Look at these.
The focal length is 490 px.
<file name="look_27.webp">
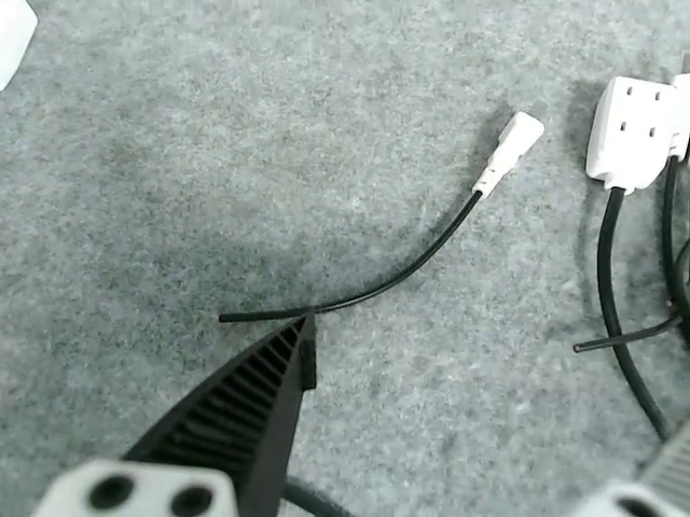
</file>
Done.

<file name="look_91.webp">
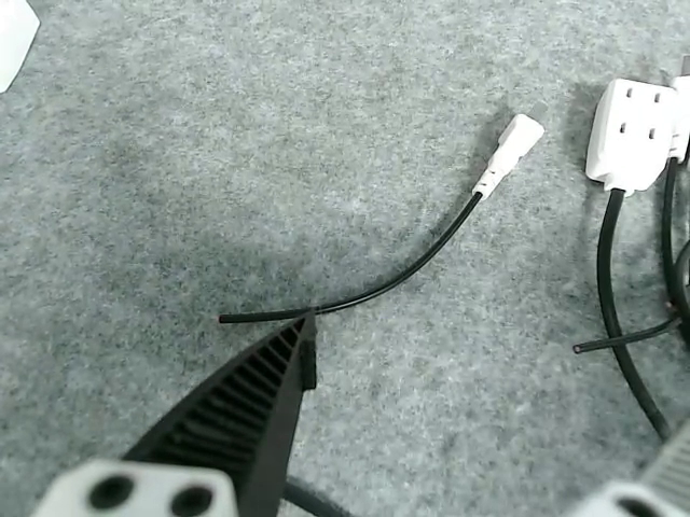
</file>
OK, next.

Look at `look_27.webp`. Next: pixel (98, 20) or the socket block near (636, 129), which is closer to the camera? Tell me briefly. The socket block near (636, 129) is nearer.
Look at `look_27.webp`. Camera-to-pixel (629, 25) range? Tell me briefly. Estimated at 10 inches.
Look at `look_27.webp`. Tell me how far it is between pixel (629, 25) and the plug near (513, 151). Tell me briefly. About 5 inches, straight-line.
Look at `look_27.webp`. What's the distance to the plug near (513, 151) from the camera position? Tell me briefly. Somewhere near 8 inches.
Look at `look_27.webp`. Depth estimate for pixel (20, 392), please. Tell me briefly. About 7 inches.
